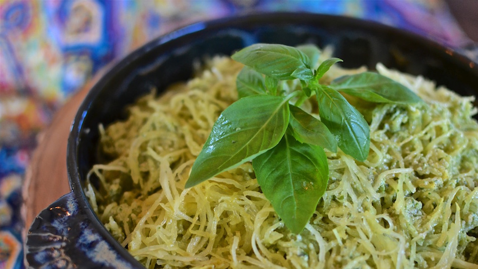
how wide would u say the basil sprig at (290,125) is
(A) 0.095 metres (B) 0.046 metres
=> A
